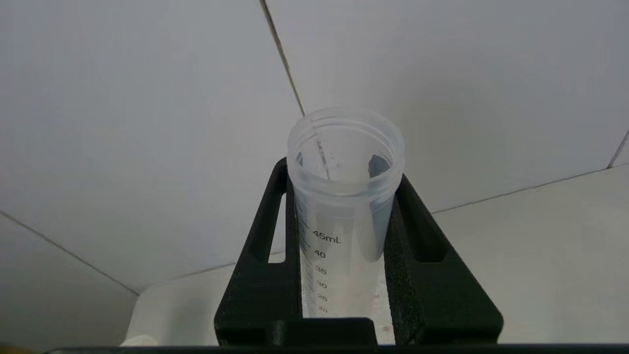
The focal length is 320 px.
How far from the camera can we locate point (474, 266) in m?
0.441

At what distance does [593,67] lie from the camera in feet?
1.144

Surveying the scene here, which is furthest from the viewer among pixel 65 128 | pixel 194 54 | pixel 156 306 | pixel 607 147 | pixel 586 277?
pixel 156 306

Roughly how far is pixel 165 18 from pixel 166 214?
268 millimetres

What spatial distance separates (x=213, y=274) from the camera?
564 millimetres

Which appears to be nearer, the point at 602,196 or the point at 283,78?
the point at 283,78

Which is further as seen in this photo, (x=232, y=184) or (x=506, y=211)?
(x=506, y=211)

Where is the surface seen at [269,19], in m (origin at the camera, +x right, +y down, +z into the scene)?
(-0.036, -0.135, 0.274)

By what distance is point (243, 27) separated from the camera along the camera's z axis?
0.275 metres

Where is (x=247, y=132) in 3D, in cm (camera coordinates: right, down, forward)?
(-7.1, -4.7, 35.1)

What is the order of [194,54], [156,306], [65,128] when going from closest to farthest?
[194,54] < [65,128] < [156,306]

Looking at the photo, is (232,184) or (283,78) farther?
(232,184)

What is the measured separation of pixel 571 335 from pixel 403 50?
0.371m

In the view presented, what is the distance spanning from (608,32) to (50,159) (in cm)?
61.3

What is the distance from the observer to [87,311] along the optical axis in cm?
63.6

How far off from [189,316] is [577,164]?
0.645 m

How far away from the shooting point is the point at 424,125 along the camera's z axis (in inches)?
14.84

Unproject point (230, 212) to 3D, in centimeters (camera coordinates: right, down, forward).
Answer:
(-11.5, 5.4, 45.0)

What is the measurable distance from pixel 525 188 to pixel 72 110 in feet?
1.970

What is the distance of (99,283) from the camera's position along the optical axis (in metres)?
0.568

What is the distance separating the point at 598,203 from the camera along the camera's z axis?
450 mm

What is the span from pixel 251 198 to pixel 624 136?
0.517 metres

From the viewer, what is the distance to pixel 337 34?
0.291 metres
